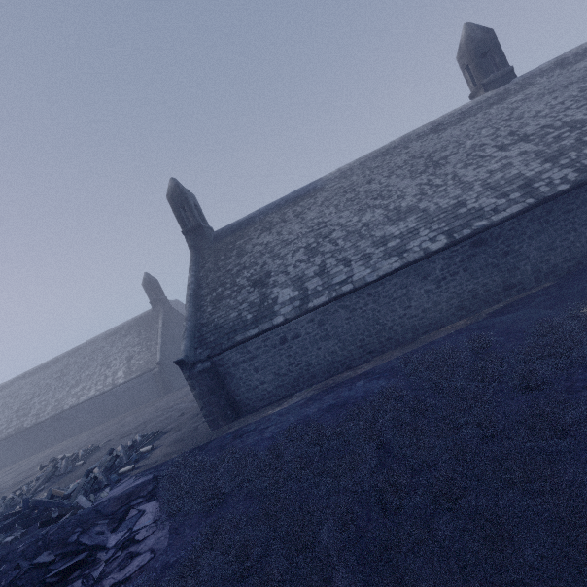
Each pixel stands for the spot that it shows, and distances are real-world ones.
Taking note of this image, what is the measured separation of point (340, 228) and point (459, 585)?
13085 mm

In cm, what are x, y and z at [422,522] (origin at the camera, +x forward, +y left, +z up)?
(396, -167, -297)

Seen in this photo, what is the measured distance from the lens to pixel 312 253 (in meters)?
14.4

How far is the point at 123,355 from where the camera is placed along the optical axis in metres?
33.4

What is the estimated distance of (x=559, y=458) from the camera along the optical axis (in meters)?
3.95

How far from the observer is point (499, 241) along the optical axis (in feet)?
38.0

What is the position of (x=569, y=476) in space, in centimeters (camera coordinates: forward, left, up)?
(356, -322, -214)

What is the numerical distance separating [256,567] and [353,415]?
3722 millimetres

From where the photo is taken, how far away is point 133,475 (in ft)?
37.9

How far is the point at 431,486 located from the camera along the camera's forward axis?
15.1 ft

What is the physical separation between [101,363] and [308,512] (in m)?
35.9

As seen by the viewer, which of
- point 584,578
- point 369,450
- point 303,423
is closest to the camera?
point 584,578

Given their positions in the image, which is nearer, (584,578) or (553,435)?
(584,578)

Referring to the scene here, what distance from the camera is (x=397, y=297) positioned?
39.6 feet

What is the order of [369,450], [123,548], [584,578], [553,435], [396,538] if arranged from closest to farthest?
[584,578] < [396,538] < [553,435] < [369,450] < [123,548]

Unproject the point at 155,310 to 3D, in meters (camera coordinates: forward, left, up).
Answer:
(35.99, 15.94, -1.99)

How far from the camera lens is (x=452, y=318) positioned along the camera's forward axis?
39.1ft

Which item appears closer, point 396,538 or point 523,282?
point 396,538

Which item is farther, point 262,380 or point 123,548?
point 262,380

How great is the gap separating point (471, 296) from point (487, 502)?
9.42 m

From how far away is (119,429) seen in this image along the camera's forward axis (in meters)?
23.7

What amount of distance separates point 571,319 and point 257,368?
10.1 meters

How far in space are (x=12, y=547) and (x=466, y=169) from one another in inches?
889
